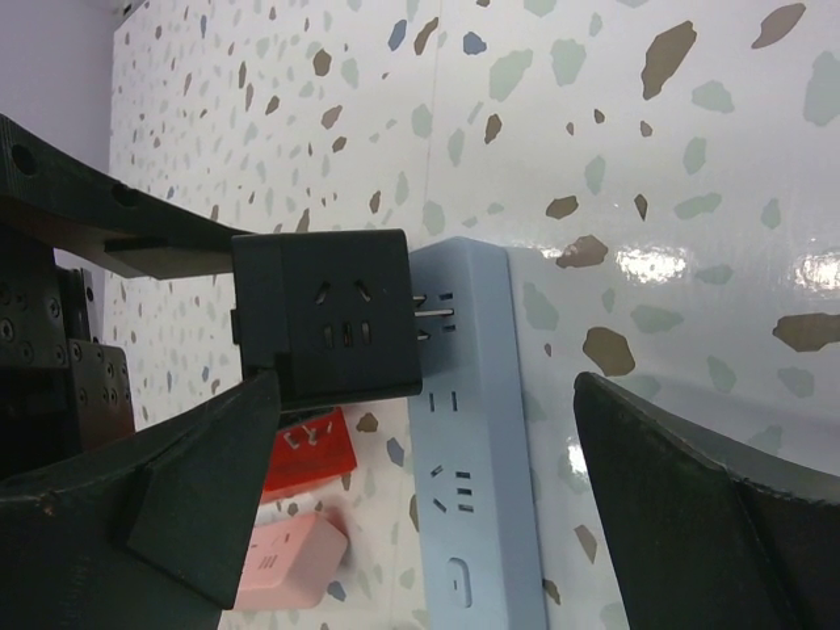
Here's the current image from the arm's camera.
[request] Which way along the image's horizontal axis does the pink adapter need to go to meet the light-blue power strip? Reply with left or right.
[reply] Right.
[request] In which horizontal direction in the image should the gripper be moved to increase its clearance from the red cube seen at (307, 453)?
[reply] Right.
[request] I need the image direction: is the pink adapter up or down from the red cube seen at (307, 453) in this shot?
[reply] Down.
